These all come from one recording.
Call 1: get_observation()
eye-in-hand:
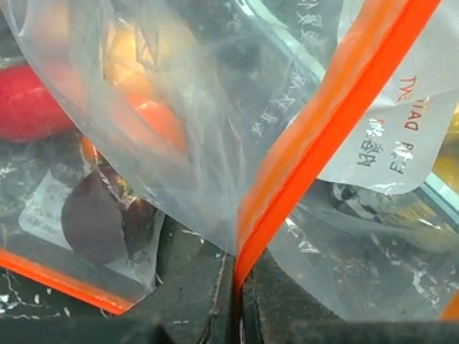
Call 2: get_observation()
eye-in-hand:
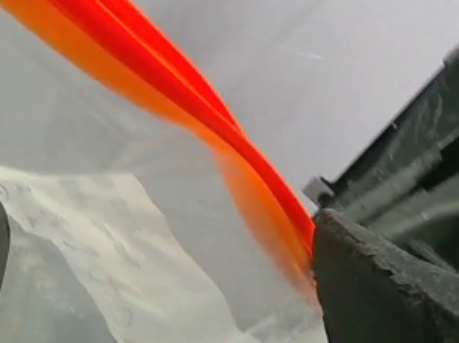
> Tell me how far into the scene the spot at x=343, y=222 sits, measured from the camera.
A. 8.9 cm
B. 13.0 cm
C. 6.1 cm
B
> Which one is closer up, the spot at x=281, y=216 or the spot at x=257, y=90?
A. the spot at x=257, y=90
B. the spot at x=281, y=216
B
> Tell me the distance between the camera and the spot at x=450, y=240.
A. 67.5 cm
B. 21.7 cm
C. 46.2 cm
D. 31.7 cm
B
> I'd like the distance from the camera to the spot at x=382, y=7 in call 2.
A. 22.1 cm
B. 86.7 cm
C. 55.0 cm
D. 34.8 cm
C
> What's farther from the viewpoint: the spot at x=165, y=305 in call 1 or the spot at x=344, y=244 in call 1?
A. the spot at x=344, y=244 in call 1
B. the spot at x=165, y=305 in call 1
A
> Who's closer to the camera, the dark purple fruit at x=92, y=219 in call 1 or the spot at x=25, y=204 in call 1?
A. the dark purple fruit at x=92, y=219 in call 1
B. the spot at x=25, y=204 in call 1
A
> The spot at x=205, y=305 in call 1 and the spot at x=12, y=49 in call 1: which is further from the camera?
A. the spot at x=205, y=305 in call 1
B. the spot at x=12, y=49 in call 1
B
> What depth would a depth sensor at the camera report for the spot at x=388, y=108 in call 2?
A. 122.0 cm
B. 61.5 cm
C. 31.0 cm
B
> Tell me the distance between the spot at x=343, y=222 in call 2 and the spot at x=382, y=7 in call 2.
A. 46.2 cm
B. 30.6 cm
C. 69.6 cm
A
